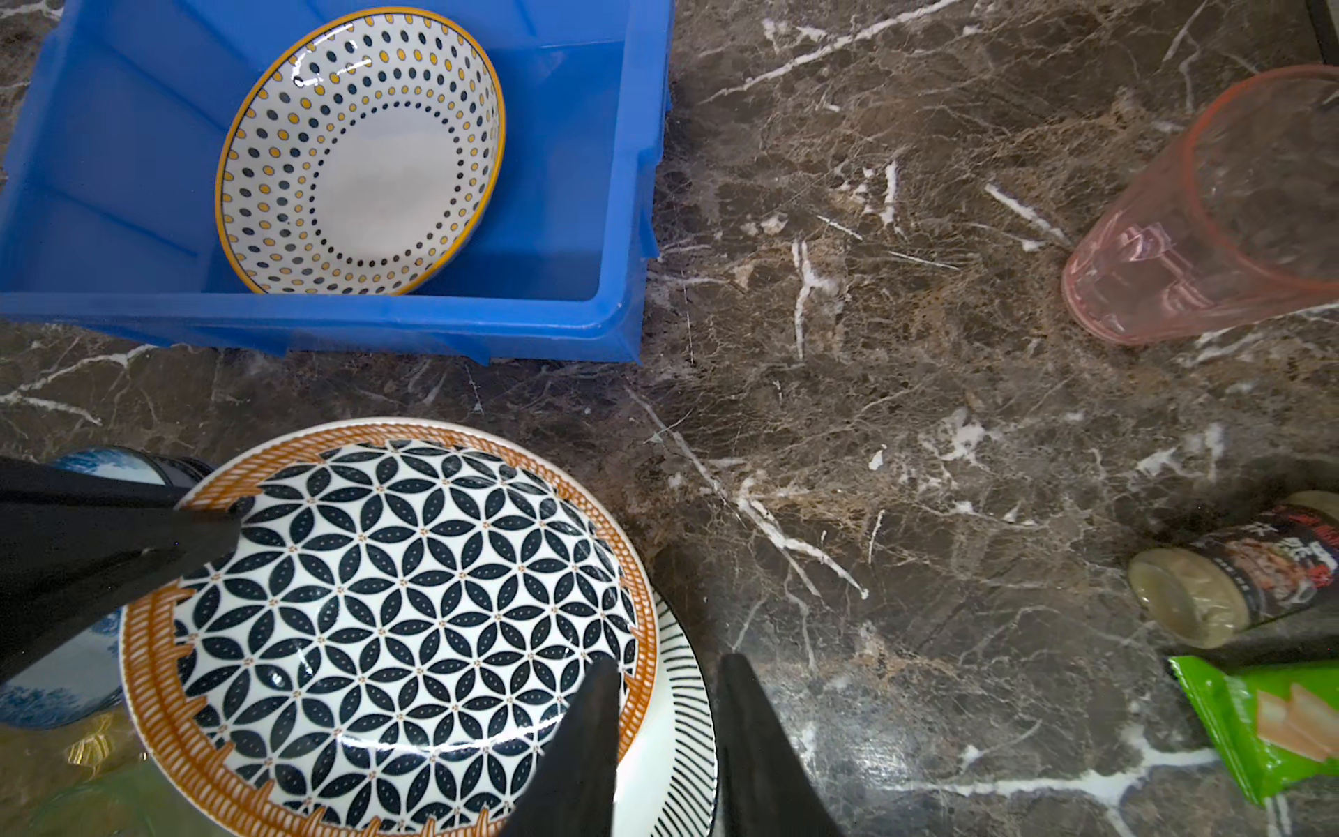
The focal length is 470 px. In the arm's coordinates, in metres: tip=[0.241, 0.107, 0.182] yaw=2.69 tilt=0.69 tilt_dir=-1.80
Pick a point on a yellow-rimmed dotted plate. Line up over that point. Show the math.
Yellow-rimmed dotted plate: at (360, 161)
Spot straight below the gripper: (719, 577)
Offset right in the picture ≈ -0.242 m
Offset up in the picture ≈ 0.261 m
Picture right, in the arm's axes = (cos(yaw), sin(yaw)) = (cos(2.69), sin(2.69)) = (-0.900, 0.436)
Picture up, in the arm's axes = (-sin(yaw), cos(yaw)) = (-0.436, -0.900)
Move = offset right × picture right + offset up × picture up = -0.242 × (-0.900, 0.436) + 0.261 × (-0.436, -0.900) = (0.104, -0.340) m
Target = tip + move = (0.241, 0.107) + (0.104, -0.340) = (0.345, -0.233) m
Length of the move = √(0.104² + (-0.340)²) = 0.356 m
Lined up to begin with (within 0.02 m)? 0.356 ≥ 0.02, so no
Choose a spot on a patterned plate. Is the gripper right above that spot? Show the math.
Patterned plate: at (356, 672)
Spot straight below the gripper: (719, 577)
Offset right in the picture ≈ -0.151 m
Offset up in the picture ≈ -0.030 m
Picture right, in the arm's axes = (cos(yaw), sin(yaw)) = (cos(2.69), sin(2.69)) = (-0.900, 0.436)
Picture up, in the arm's axes = (-sin(yaw), cos(yaw)) = (-0.436, -0.900)
Move = offset right × picture right + offset up × picture up = -0.151 × (-0.900, 0.436) + (-0.030) × (-0.436, -0.900) = (0.149, -0.039) m
Target = tip + move = (0.241, 0.107) + (0.149, -0.039) = (0.390, 0.068) m
Length of the move = √(0.149² + (-0.039)²) = 0.154 m
Lined up (within 0.02 m)? 0.154 ≥ 0.02, so no
